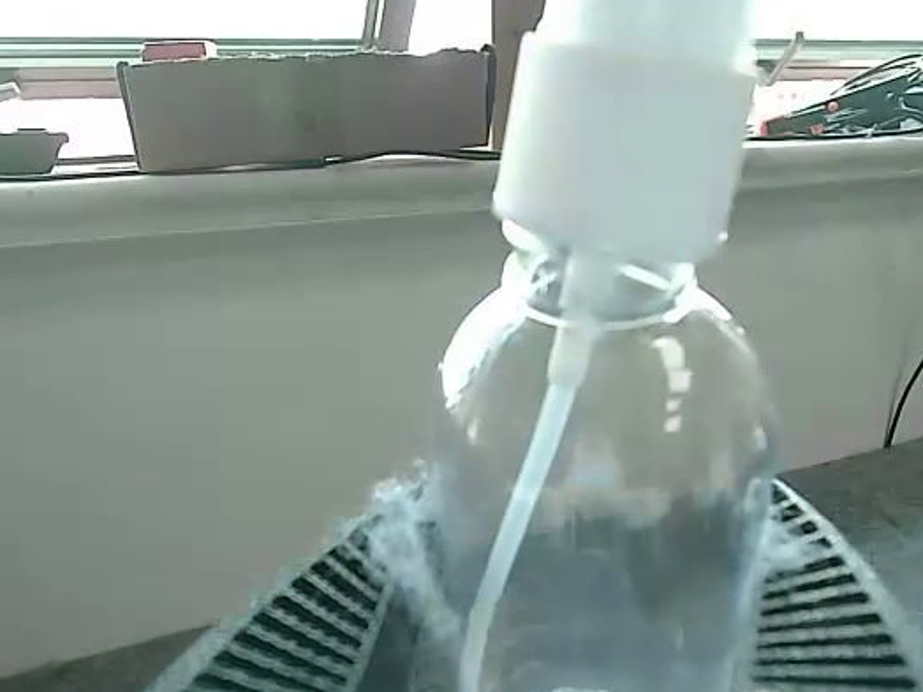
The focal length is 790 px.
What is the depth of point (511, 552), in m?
0.109
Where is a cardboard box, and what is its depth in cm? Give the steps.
Location: (259, 110)
Edge pixels: (128, 119), (490, 95)
Span in the image = sqrt((490 - 128)^2 + (119 - 95)^2) = 363 px
Physical span: about 17.9 cm
Depth = focal length * physical span / span in the image = 790 * 17.9 / 363 = 39.0 cm
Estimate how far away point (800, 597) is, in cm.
9.7
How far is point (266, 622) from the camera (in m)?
0.098
